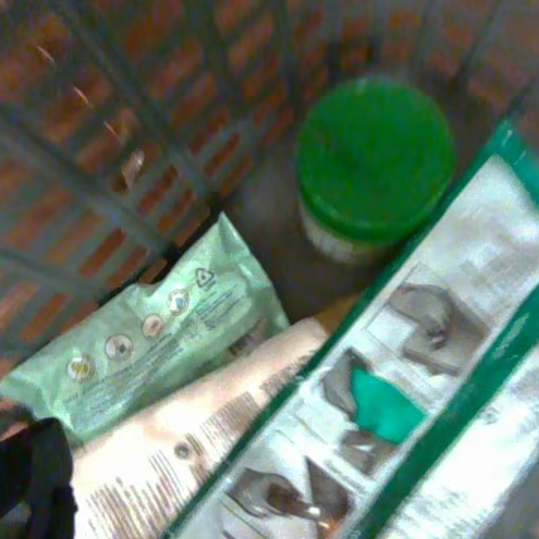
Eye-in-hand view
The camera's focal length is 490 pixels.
Query: Is the packet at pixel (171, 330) over to the left of my hand?
Options: Yes | No
Result: Yes
Query: If the robot picked up the packet, which horizontal direction would it need to carry it to reach the green-lidded jar?
Options: left | right
Result: right
Query: Which direction on screen, down or up, brings the packet to the green-lidded jar?
Options: up | down
Result: up
Query: Does 10 inches of forward motion undershoot the green-lidded jar, in terms of where the gripper's fingertips end up?
Options: Yes | No
Result: No
